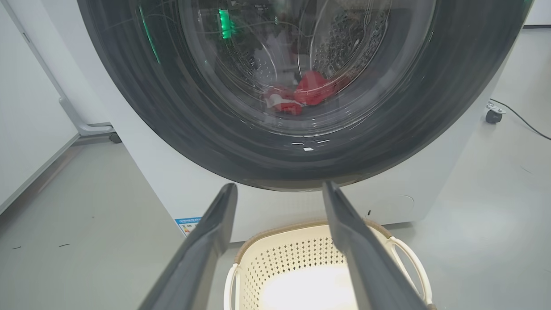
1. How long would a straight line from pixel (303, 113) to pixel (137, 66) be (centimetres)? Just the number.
26
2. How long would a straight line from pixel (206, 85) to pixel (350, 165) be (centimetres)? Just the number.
25
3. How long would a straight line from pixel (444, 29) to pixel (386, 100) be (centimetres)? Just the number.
11
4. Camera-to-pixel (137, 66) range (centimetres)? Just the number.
24
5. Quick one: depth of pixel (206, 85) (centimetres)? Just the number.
30
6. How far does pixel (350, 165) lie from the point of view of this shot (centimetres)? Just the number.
34
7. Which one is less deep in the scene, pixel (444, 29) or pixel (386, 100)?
pixel (444, 29)
